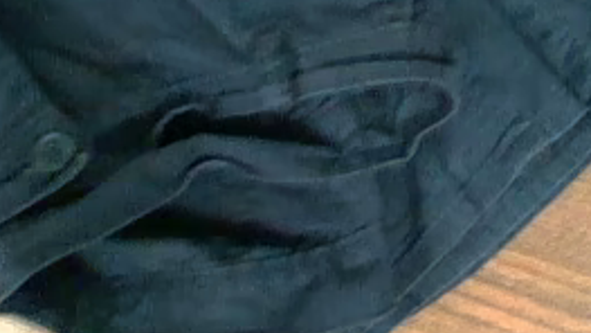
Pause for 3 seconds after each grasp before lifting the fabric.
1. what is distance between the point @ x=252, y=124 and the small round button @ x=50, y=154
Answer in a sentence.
I get 0.094 meters.
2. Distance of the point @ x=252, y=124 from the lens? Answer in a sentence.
The depth is 0.346 meters.
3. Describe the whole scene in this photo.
A dark blue, wrinkled garment fills most of the view, with folded edges and visible seams across the middle and a round button at the left. A brown, wood-like surface shows at the lower right, and a small pale patch is visible at the bottom left corner.
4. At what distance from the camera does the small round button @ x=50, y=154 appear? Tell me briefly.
Close to 0.332 meters.
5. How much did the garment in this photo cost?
I can't tell the garment's price from the photo.
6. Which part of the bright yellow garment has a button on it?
The garment isn't bright yellow but dark blue, and its button is on the left side of the view.
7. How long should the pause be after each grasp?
The pause should be 3 seconds.
